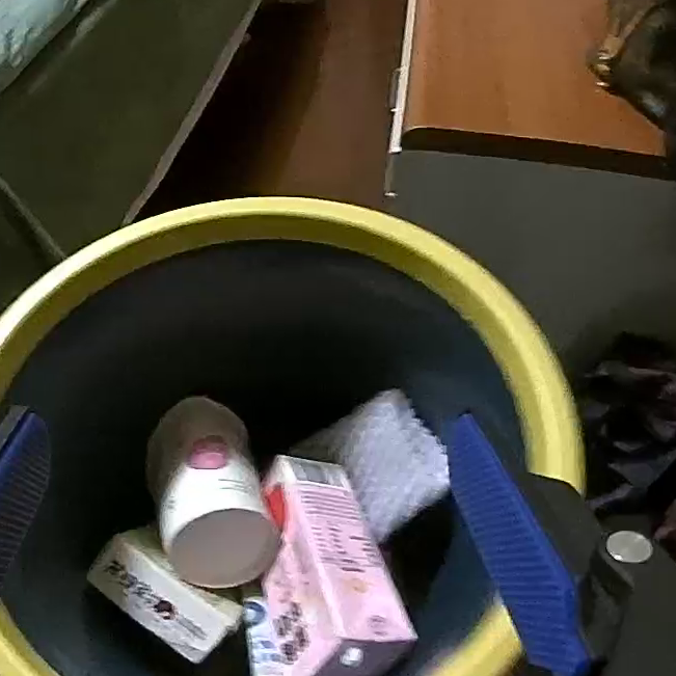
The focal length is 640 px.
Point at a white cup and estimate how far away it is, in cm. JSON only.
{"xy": [210, 498], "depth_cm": 28.5}
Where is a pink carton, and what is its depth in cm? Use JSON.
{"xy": [336, 583], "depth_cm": 24.8}
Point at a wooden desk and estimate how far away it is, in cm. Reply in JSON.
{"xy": [502, 21], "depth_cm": 63.5}
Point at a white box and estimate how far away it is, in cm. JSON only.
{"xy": [159, 594], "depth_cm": 27.7}
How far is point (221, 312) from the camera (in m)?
0.306
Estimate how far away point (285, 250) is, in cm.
28.9
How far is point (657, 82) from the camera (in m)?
0.466
